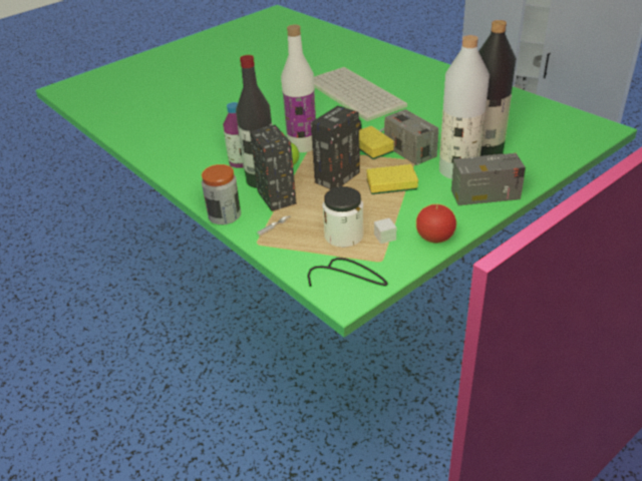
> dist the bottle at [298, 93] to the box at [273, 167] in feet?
0.8 ft
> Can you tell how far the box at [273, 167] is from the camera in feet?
4.6 ft
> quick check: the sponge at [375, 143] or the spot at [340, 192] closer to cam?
the spot at [340, 192]
